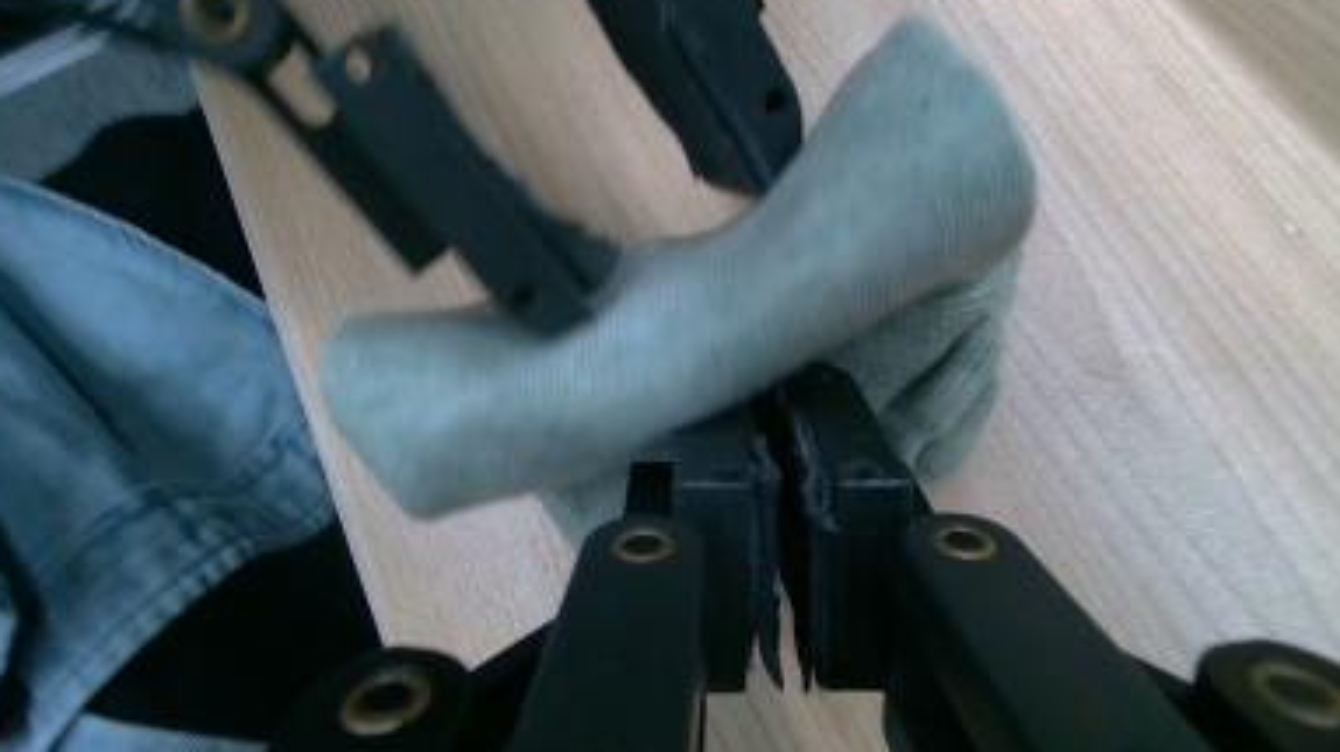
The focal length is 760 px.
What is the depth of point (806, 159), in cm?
7.3
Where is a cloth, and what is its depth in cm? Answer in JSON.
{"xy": [481, 410], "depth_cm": 7.3}
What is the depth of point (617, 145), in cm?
14.9
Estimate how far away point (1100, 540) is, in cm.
11.3
